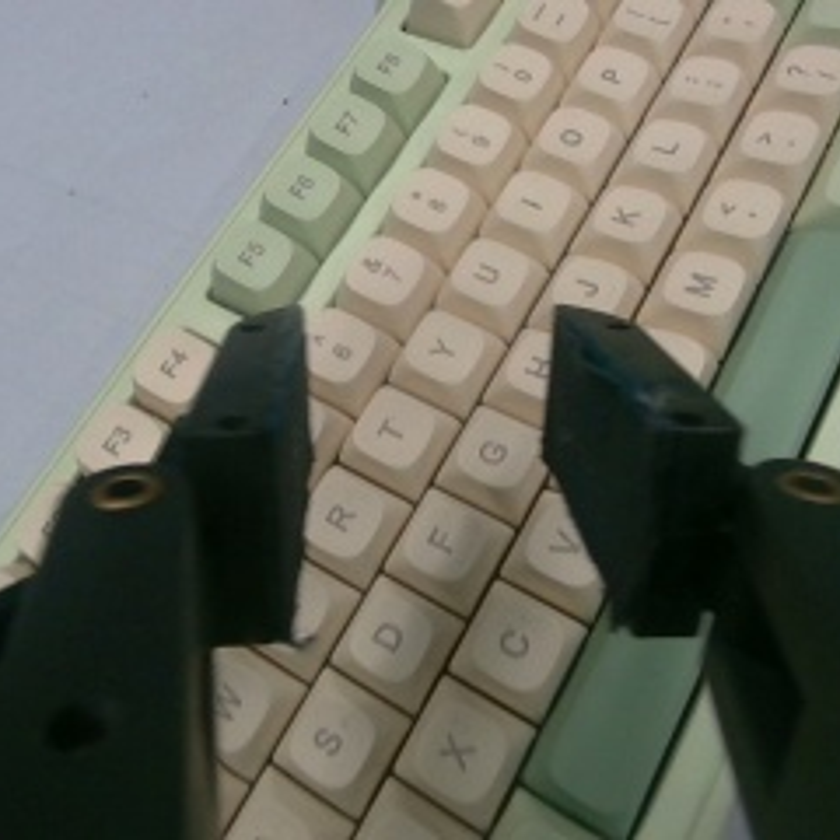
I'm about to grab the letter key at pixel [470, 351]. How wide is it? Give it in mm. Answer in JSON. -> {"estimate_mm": 16}
